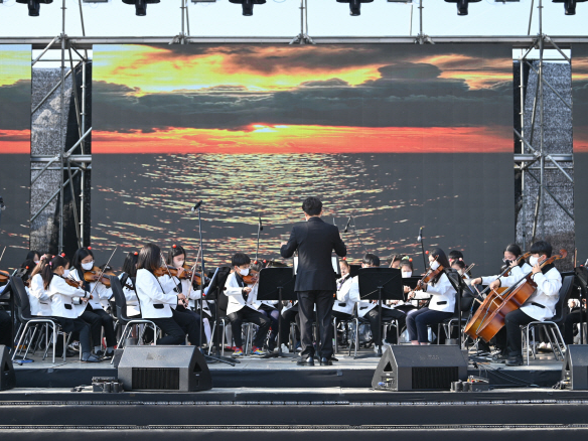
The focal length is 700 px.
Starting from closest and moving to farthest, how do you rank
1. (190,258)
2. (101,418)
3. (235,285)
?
(101,418) → (235,285) → (190,258)

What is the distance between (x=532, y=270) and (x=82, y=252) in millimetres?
5144

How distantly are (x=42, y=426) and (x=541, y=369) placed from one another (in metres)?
4.26

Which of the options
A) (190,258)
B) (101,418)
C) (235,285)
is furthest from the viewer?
(190,258)

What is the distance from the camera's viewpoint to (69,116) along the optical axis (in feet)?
42.0

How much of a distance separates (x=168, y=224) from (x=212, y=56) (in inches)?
116

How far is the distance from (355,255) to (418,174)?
5.71ft

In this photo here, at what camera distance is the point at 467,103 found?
1187 cm

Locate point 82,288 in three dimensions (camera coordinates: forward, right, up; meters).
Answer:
(7.72, -2.31, -0.74)

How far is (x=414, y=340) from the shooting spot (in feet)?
25.4

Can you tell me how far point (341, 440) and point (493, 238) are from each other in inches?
330

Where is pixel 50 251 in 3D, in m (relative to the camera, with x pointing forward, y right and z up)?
(12.30, -4.22, -0.53)

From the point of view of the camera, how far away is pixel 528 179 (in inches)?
483

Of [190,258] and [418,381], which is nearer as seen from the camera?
[418,381]

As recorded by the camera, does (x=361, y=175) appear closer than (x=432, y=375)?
No

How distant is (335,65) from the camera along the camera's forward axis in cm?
1197

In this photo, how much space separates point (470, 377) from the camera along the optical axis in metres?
5.27

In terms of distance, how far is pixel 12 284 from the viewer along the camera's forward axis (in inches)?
286

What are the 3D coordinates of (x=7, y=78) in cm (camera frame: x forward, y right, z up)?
(1197, -484, 241)

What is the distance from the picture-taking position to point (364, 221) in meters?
11.8

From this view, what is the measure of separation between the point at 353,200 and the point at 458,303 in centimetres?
589

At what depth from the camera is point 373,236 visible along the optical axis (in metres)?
11.7
